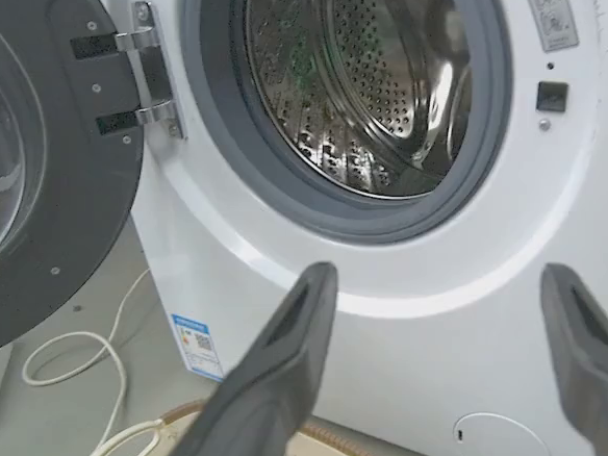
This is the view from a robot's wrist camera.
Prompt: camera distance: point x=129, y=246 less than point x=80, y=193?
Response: No.

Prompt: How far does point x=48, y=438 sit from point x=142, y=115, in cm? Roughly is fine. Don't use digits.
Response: Fifty-one centimetres.

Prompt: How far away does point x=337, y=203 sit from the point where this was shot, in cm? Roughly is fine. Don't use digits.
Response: Fifty-seven centimetres.

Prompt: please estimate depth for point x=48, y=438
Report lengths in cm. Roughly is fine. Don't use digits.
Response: Eighty centimetres.

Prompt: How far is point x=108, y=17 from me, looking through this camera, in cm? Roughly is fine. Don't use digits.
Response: Fifty-four centimetres.

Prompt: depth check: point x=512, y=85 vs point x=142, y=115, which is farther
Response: Point x=142, y=115.

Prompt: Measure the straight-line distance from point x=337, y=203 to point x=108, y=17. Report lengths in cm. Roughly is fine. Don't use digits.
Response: Twenty-eight centimetres.

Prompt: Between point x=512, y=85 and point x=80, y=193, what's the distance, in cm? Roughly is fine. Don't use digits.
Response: Forty-three centimetres.

